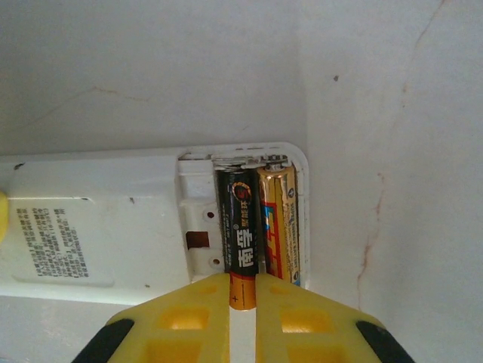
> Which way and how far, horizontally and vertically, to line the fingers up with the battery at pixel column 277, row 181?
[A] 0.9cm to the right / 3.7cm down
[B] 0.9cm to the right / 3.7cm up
[B] 0.9cm to the right / 3.7cm up
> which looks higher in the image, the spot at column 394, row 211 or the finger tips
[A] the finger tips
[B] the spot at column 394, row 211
[B] the spot at column 394, row 211
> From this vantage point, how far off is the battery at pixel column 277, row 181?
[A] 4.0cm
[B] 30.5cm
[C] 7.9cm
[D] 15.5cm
[C] 7.9cm
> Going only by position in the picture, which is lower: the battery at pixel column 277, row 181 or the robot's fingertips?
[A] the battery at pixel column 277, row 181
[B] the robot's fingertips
[B] the robot's fingertips
